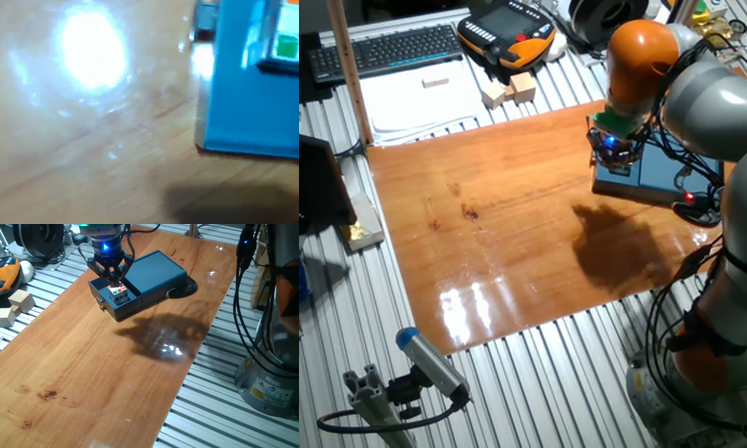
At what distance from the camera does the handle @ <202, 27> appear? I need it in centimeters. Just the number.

38.7

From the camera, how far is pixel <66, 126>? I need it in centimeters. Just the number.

40.4

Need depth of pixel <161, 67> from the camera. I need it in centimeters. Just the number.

40.9

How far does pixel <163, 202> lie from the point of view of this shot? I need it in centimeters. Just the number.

40.6

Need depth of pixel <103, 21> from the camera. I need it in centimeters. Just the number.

40.9

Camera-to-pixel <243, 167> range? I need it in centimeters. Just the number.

40.9

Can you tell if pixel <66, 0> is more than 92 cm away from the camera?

No.

